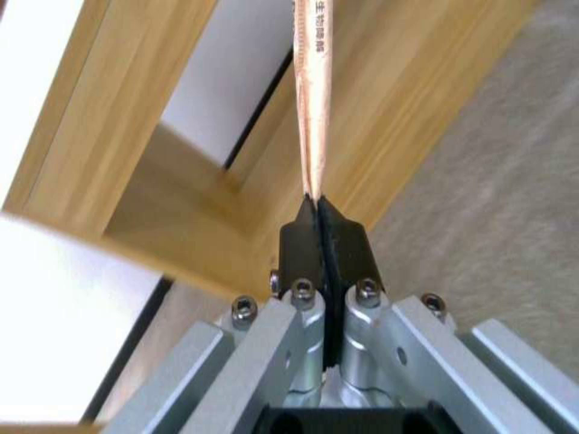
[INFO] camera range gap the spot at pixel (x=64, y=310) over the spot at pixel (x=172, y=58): 65 cm.
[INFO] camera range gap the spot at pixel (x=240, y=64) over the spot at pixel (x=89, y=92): 53 cm.
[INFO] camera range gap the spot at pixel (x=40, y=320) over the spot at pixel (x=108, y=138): 63 cm.
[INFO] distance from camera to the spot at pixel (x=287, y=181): 65 cm.
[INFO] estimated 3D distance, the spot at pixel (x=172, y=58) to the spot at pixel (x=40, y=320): 100 cm.
